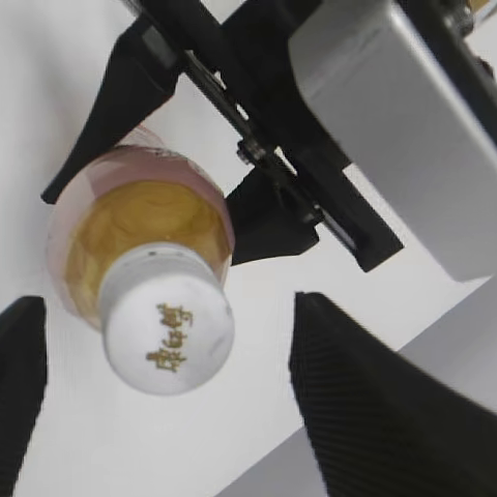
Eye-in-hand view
The bottle is located 2.8 cm from the end effector's fingertips.
The distance separating the cap at [163, 305] from the fingertips is 1.1 cm.
